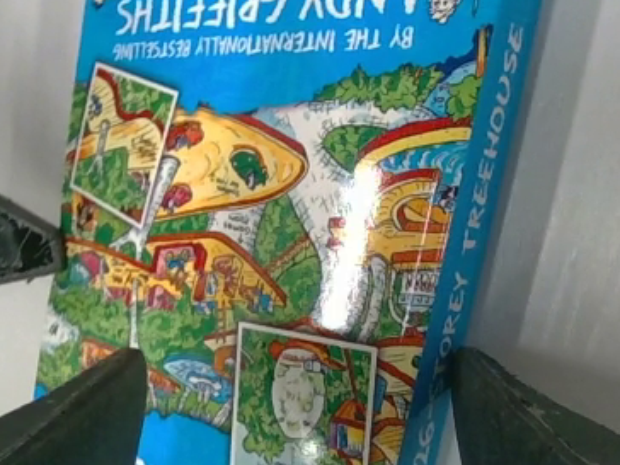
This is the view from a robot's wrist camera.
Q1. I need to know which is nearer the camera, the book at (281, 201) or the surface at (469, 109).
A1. surface at (469, 109)

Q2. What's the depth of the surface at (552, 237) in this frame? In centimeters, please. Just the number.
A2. 14.1

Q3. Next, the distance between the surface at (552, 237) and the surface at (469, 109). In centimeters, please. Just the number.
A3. 3.3

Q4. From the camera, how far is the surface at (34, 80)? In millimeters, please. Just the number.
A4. 270

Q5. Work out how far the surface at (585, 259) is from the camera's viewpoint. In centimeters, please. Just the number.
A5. 13.7

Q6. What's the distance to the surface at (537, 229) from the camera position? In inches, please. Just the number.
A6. 5.6

